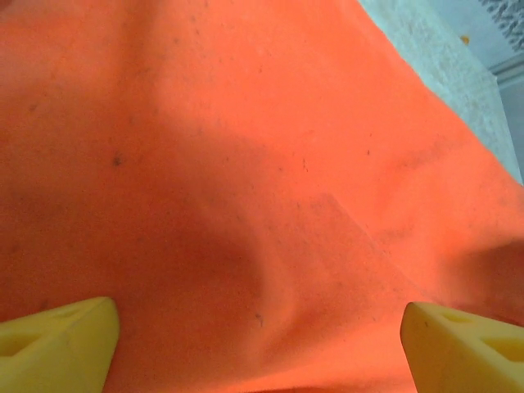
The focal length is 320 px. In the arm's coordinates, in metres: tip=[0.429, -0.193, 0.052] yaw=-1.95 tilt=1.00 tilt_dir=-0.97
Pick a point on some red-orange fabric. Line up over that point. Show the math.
Red-orange fabric: pixel (237, 168)
Going straight down, the gripper lands at: (212, 314)
Error right in the picture: about 0.010 m
Error up in the picture: about 0.059 m
Picture right, in the arm's axes = (cos(yaw), sin(yaw)) = (cos(-1.95), sin(-1.95)) = (-0.370, -0.929)
Picture up, in the arm's axes = (-sin(yaw), cos(yaw)) = (0.929, -0.370)
Move = error right * picture right + error up * picture up = 0.010 * (-0.370, -0.929) + 0.059 * (0.929, -0.370) = (0.051, -0.031) m
New position = tip + move = (0.429, -0.193) + (0.051, -0.031) = (0.480, -0.224) m
Length of the move = sqrt(0.051^2 + (-0.031)^2) = 0.060 m
Lined up to begin with (within 0.02 m)? 0.060 >= 0.02, so no
